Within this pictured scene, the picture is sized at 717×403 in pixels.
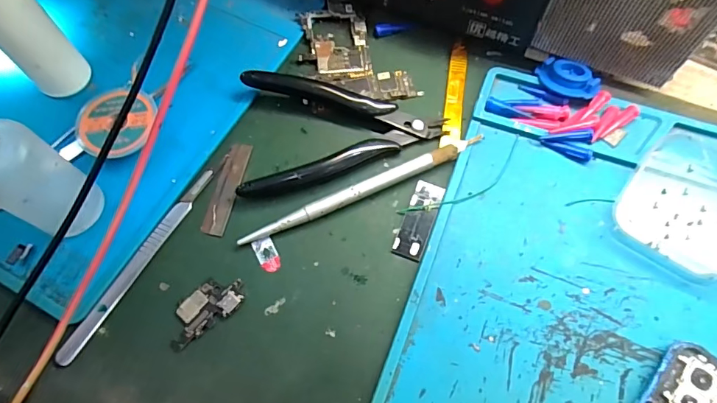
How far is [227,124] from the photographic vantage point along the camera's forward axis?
10.53 inches

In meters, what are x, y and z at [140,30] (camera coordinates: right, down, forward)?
(-0.144, -0.113, 0.303)

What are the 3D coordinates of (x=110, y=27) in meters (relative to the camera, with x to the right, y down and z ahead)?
(-0.163, -0.114, 0.300)

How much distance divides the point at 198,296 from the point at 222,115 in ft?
0.358

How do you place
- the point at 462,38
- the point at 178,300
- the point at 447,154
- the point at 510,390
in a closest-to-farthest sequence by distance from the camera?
the point at 510,390 → the point at 178,300 → the point at 447,154 → the point at 462,38

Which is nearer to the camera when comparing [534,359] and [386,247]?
[534,359]

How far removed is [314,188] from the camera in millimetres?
251

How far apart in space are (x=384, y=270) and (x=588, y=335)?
0.338 ft

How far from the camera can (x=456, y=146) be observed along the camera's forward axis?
25.1 centimetres

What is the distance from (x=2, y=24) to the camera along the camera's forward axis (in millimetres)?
227

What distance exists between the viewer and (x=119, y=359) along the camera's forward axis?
213 mm

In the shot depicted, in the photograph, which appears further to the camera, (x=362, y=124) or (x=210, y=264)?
(x=362, y=124)

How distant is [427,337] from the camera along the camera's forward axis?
0.212m

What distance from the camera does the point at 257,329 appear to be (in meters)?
0.218

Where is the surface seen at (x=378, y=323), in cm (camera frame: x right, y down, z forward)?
(1.0, 6.0, 21.9)

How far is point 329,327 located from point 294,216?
6.0 centimetres

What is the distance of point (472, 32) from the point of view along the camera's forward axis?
0.275 m

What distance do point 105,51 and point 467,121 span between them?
0.233 metres

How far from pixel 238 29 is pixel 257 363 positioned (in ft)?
0.682

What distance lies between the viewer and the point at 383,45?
29.1 cm

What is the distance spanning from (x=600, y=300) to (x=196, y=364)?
0.199m

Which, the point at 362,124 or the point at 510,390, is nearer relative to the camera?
the point at 510,390

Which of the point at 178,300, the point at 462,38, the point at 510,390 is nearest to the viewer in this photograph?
the point at 510,390
